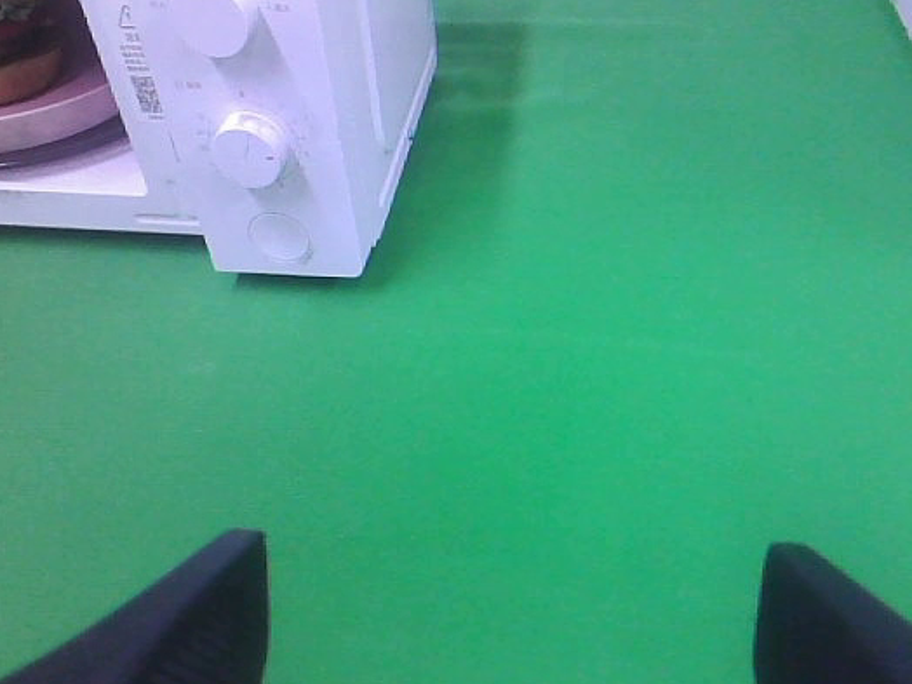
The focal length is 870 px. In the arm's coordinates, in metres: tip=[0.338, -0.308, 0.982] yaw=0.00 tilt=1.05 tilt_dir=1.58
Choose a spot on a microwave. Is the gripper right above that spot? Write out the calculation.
Microwave: at (314, 107)
Spot straight below the gripper: below the image
Error right in the image: about -0.104 m
Error up in the image: about 0.344 m
Image right, in the arm's axes = (cos(yaw), sin(yaw)) = (cos(0.00), sin(0.00)) = (1.000, 0.000)
Image up, in the arm's axes = (-sin(yaw), cos(yaw)) = (0.000, 1.000)
Move = error right * image right + error up * image up = -0.104 * (1.000, 0.000) + 0.344 * (0.000, 1.000) = (-0.104, 0.344) m
Target = tip + move = (0.338, -0.308) + (-0.104, 0.344) = (0.234, 0.036) m
Distance to move = sqrt((-0.104)^2 + 0.344^2) = 0.359 m
Lined up (within 0.02 m)? 0.359 >= 0.02, so no
